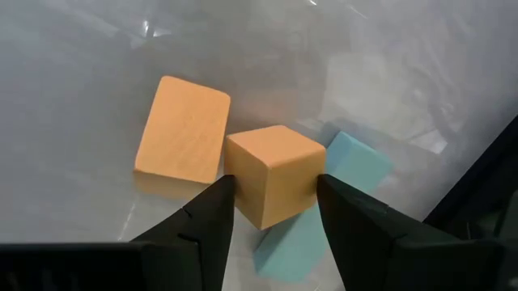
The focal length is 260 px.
**Question:** In image coordinates where x increases rightward, what sign, negative or positive, does the horizontal displacement from the flat orange block at (182, 128) to the teal block at (355, 158) have?
**Answer:** positive

**Question:** If the image were spun half a turn in its own plane, would the teal block at (355, 158) lie to the right or left of the flat orange block at (182, 128)?
**Answer:** left

